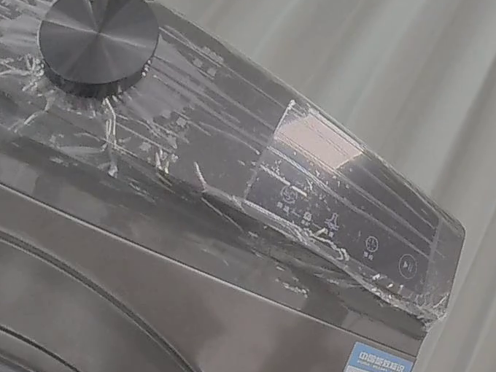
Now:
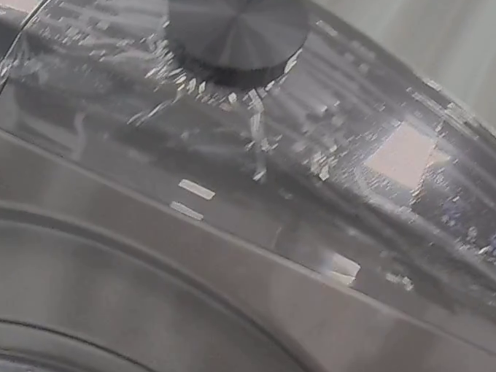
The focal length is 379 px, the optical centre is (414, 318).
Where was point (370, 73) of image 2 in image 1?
[216, 76]
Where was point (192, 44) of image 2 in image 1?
[57, 63]
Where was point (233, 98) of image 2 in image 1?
[91, 106]
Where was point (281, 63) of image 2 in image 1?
[130, 75]
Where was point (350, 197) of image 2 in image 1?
[188, 189]
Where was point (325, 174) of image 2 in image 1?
[167, 169]
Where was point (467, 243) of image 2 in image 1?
[302, 227]
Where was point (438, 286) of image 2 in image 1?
[279, 267]
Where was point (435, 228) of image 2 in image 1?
[271, 214]
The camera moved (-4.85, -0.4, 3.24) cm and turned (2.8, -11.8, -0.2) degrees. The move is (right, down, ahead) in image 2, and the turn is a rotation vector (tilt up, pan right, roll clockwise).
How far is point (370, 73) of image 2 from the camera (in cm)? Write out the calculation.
In image 1: (216, 76)
Lens distortion: too large to triangulate
Depth ≈ 16.5 cm
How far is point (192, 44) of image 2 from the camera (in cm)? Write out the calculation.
In image 1: (57, 63)
Lens distortion: too large to triangulate
Depth ≈ 11.3 cm
